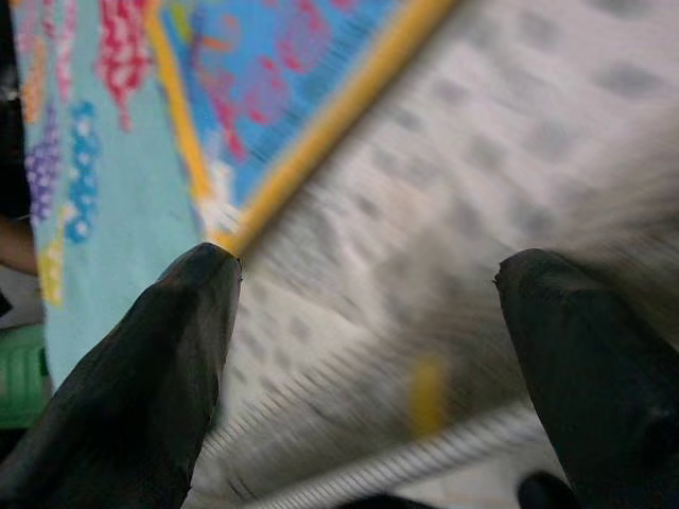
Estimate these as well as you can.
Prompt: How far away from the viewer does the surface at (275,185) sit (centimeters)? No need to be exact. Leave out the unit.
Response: 15

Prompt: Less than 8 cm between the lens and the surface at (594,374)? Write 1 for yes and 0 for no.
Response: 1

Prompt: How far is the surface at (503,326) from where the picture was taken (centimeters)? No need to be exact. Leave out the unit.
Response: 10

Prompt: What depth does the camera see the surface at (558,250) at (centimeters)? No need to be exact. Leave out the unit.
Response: 8

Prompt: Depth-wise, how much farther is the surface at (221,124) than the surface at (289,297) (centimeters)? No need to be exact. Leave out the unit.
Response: 3

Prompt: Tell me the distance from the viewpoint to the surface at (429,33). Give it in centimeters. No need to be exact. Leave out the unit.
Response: 11

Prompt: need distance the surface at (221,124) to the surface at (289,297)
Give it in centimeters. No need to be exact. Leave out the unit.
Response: 8

